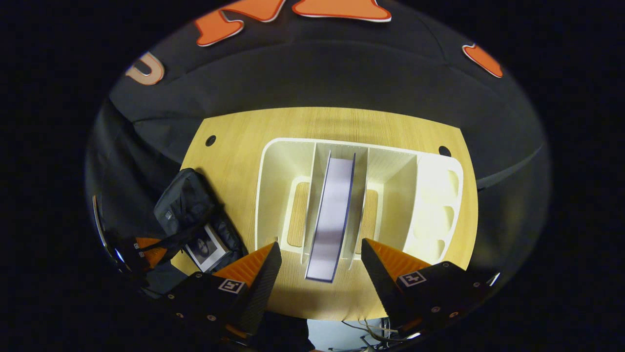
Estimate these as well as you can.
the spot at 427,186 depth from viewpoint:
18.5 centimeters.
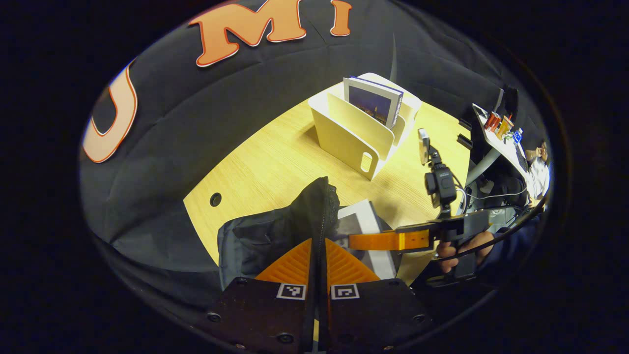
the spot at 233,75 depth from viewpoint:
33.0 centimeters.
